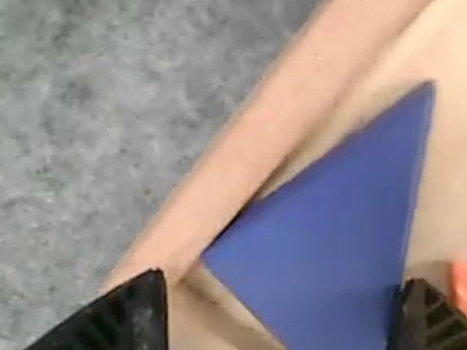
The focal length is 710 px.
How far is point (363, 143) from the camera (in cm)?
11.7
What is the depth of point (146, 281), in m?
0.117
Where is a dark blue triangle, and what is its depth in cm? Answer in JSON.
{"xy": [312, 255], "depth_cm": 12.7}
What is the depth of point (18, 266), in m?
0.148
